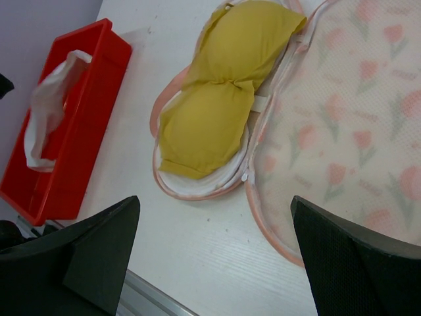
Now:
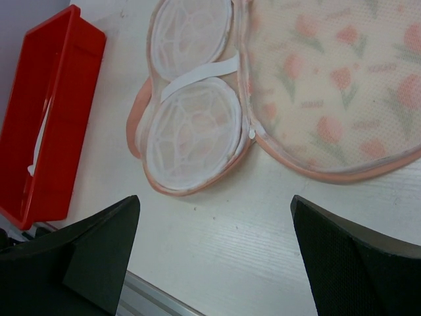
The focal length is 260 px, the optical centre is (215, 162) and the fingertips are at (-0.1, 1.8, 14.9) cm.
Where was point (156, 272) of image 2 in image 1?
[164, 277]
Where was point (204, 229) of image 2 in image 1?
[216, 240]
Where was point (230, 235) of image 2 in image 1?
[241, 247]
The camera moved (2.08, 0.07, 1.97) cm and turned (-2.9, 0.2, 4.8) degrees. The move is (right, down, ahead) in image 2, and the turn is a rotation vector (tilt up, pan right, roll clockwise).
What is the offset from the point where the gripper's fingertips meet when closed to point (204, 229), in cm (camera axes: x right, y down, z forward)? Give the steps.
In image 1: (216, 240)
Lens distortion: small
Without the rotation = (216, 240) rotated by (2.9, -0.2, -4.8) degrees = (221, 226)
Disparity in x = 221 - 204 = 17 px
Pixels from centre = 221 - 215 = 6 px
Depth = (focal length * move right - pixels from centre * move ahead) / disparity = (260 * 2.08 - 6 * 1.97) / 17 = (540.8 - 11.82) / 17 = 528.98 / 17 = 31.1 cm
Right of the camera = (x - centre x) * depth / focal length = (204 - 215) * 31.1 / 260 = -1.3 cm
Down from the camera = (y - centre y) * depth / focal length = (229 - 162) * 31.1 / 260 = 8.0 cm
Offset = (right, down, depth) - fingertips = (-1.3, 8.0, 31.1) - (-0.1, 1.8, 14.9) = (-1.2, 6.2, 16.2) cm
Between the fingers? no
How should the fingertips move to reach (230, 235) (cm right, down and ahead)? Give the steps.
In image 1: (241, 247)
Lens distortion: small
Without the rotation = (241, 247) rotated by (2.9, -0.2, -4.8) degrees = (246, 230)
Disparity in x = 246 - 230 = 16 px
Pixels from centre = 246 - 215 = 31 px
Depth = (focal length * move right - pixels from centre * move ahead) / disparity = (260 * 2.08 - 31 * 1.97) / 16 = (540.8 - 61.07) / 16 = 479.73 / 16 = 30.0 cm
Right of the camera = (x - centre x) * depth / focal length = (230 - 215) * 30.0 / 260 = 1.7 cm
Down from the camera = (y - centre y) * depth / focal length = (235 - 162) * 30.0 / 260 = 8.4 cm
Offset = (right, down, depth) - fingertips = (1.7, 8.4, 30.0) - (-0.1, 1.8, 14.9) = (1.8, 6.6, 15.1) cm
Between the fingers? no
